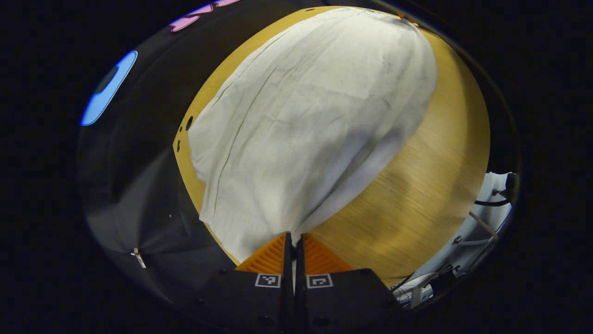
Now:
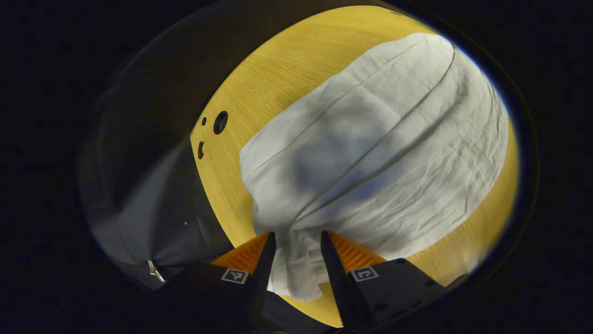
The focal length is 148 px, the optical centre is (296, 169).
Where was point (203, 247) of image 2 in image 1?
[185, 238]
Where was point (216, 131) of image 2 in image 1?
[187, 130]
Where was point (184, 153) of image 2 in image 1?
[171, 153]
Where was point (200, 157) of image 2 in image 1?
[178, 150]
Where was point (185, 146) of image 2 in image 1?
[170, 152]
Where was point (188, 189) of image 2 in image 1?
[172, 185]
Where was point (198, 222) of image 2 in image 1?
[181, 215]
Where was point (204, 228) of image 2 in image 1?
[186, 221]
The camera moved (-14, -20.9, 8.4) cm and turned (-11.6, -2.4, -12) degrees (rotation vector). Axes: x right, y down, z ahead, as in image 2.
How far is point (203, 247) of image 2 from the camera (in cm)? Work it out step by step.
Match in image 1: (185, 238)
Lens distortion: too large to triangulate
Estimated depth: about 43.1 cm
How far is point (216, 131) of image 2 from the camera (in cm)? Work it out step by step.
Match in image 1: (187, 130)
Lens distortion: too large to triangulate
Estimated depth: about 28.0 cm
